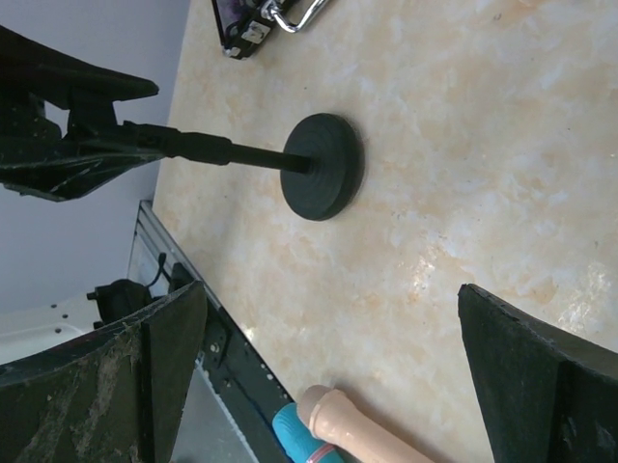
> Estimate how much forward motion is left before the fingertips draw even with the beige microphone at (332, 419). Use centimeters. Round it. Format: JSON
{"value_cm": 4}
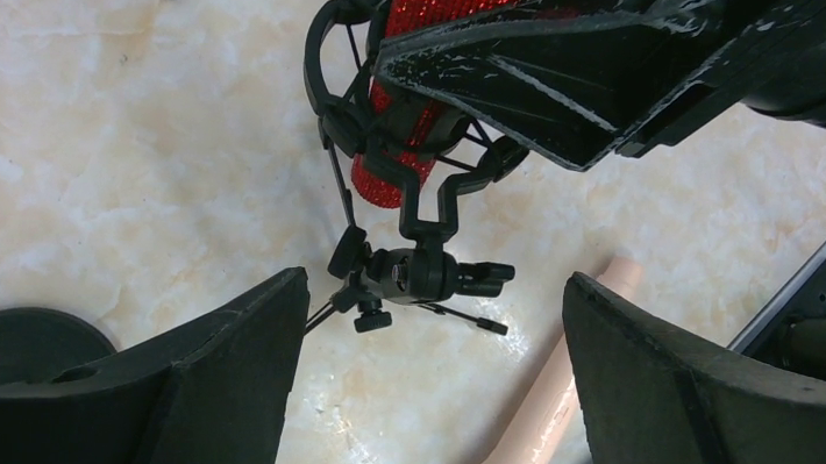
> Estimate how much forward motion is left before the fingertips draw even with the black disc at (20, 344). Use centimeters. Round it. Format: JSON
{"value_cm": 4}
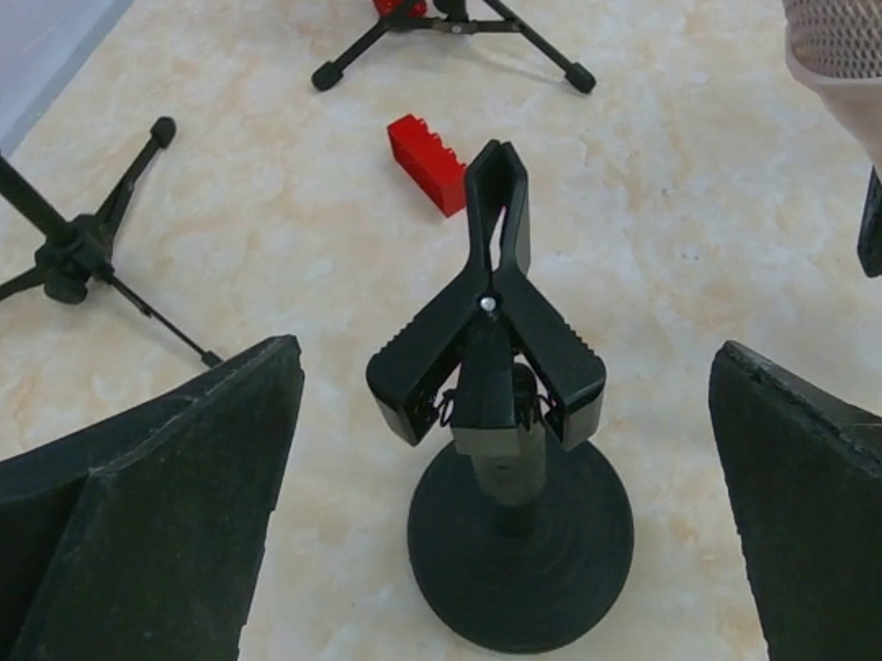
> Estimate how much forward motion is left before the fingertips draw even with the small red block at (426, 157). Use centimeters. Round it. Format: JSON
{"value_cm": 25}
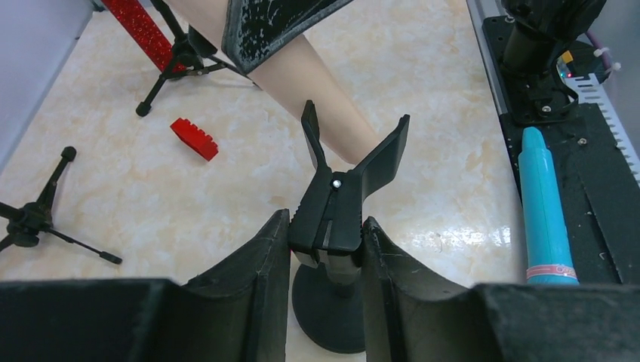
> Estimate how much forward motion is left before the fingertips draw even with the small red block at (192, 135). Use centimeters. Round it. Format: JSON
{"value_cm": 24}
